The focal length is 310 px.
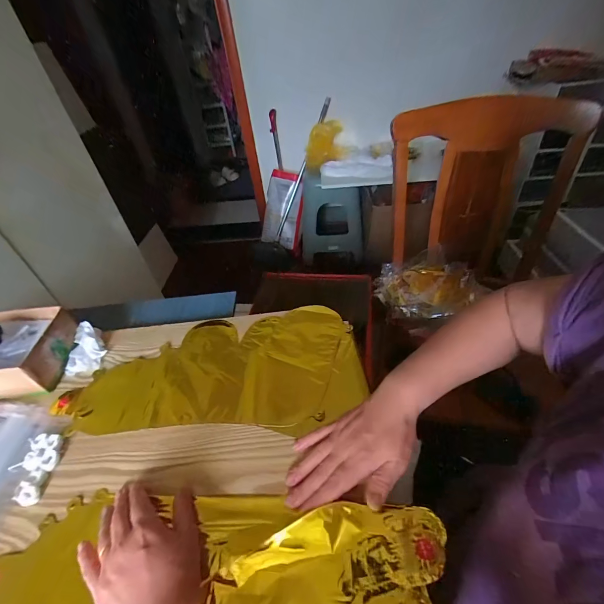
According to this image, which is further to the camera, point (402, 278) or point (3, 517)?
point (402, 278)

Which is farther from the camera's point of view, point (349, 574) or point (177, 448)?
point (177, 448)

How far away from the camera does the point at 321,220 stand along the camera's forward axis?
1.923 meters

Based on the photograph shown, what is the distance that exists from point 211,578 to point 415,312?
0.708 meters

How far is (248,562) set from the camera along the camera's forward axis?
0.301 m

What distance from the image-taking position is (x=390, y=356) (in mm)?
829

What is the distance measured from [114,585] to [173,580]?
0.178ft

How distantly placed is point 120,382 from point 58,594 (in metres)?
0.243

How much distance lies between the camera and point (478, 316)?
36.7cm

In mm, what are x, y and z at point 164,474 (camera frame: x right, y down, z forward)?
(-165, 207, 376)

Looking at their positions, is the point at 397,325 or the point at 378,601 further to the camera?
the point at 397,325

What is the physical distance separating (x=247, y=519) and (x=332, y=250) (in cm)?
192.1

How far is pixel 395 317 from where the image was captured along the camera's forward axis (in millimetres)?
829

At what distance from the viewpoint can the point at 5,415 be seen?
45.8cm

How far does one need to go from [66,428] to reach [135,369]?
0.369 ft

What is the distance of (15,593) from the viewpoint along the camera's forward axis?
1.009ft

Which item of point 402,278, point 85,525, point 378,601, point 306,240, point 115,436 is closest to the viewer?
point 378,601

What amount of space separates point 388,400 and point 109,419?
0.380m

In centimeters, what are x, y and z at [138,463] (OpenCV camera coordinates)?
(-20.3, 20.0, 38.9)

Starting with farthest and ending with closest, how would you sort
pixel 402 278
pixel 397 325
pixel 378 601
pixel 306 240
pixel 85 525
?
1. pixel 306 240
2. pixel 402 278
3. pixel 397 325
4. pixel 85 525
5. pixel 378 601

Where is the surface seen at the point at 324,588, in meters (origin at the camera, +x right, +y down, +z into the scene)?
(0.020, 0.259, 0.283)

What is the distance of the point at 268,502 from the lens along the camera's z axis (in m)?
0.341

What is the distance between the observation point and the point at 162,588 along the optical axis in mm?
257
